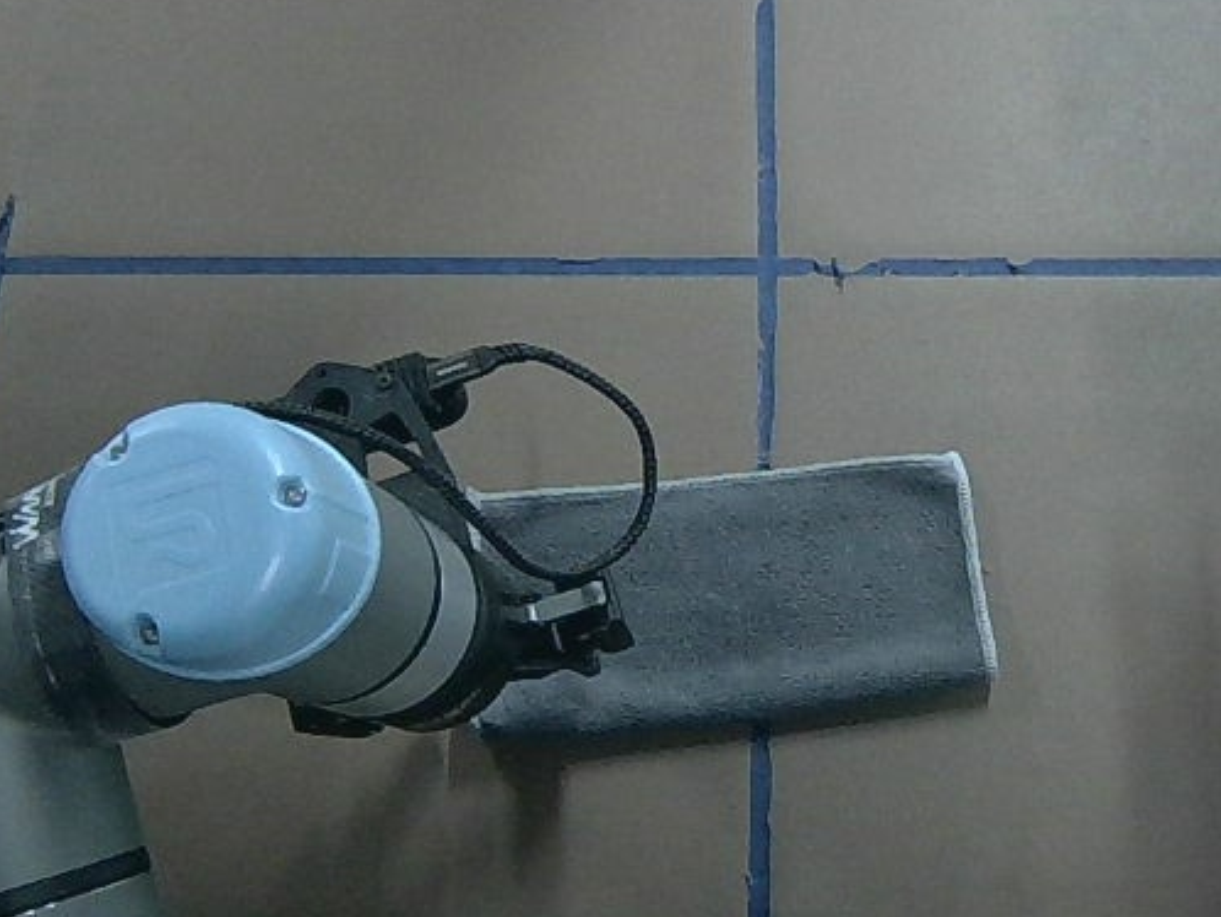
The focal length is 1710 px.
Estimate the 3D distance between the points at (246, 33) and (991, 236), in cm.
42.4
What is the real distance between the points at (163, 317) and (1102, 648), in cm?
50.7
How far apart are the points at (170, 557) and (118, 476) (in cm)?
2.8
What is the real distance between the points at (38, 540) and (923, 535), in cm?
44.2
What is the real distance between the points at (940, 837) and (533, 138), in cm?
42.9
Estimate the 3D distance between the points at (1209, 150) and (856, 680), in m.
0.36
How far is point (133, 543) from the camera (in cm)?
47.5
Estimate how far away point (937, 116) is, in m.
0.93
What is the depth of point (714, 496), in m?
0.84
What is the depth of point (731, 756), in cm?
80.5
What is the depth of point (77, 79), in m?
0.93
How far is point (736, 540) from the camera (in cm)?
83.4
